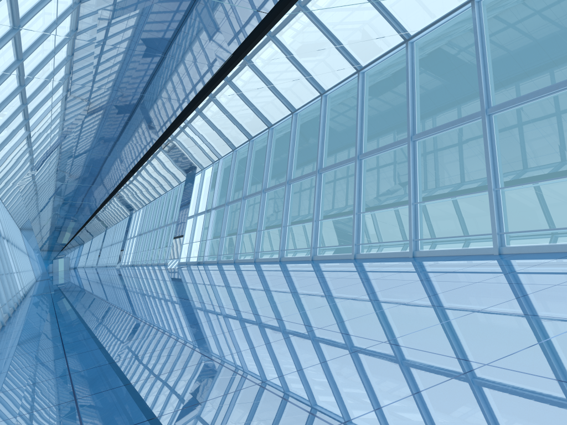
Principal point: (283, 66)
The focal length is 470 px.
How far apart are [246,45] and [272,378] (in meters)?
5.02

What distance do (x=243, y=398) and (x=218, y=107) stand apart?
810 cm

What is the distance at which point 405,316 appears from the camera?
4.12 meters

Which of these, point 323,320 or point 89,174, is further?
point 89,174

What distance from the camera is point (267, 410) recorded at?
2.51 metres

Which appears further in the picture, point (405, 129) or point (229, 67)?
point (405, 129)

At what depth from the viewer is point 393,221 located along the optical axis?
1636 inches

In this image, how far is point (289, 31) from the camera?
23.0 feet

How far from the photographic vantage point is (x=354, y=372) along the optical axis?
2.89 metres

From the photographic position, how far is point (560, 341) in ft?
9.20

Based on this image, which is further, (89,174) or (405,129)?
(405,129)

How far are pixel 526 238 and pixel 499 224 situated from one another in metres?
48.0

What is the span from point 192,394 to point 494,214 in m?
5.84

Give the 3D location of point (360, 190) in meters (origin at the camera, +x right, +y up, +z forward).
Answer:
(1.83, -2.95, 11.13)

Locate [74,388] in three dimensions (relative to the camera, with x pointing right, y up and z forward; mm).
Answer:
(-1620, -2494, 3633)

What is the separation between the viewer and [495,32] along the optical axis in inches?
2191

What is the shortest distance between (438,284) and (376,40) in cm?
521

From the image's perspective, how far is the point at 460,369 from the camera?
8.61 ft

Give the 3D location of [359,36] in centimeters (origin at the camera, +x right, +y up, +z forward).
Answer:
(143, 56, 885)

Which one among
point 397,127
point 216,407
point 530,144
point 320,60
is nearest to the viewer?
point 216,407

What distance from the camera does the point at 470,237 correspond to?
45.5m

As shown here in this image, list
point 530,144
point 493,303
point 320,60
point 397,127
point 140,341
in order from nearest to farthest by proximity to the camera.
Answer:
point 493,303, point 140,341, point 320,60, point 397,127, point 530,144

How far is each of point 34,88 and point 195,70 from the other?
3359 millimetres
